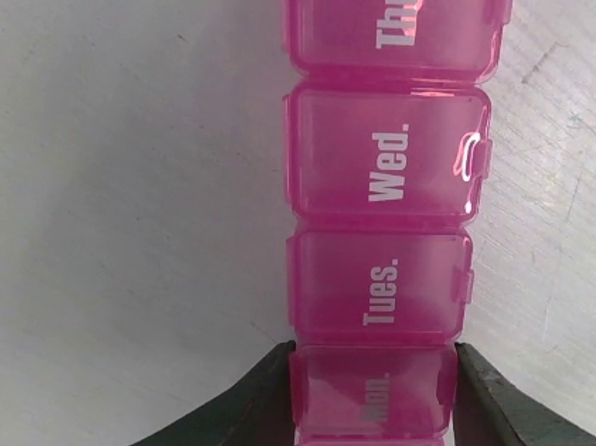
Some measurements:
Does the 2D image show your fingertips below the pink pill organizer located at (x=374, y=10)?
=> Yes.
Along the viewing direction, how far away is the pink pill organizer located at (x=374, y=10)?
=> 96 mm or so.
